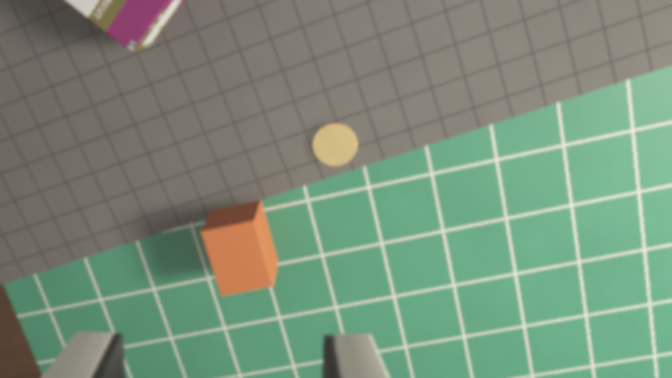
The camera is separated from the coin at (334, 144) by 33 centimeters.
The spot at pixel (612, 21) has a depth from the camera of 31 centimeters.
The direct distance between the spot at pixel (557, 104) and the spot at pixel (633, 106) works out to 4 centimeters.
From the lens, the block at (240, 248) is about 32 centimeters away.
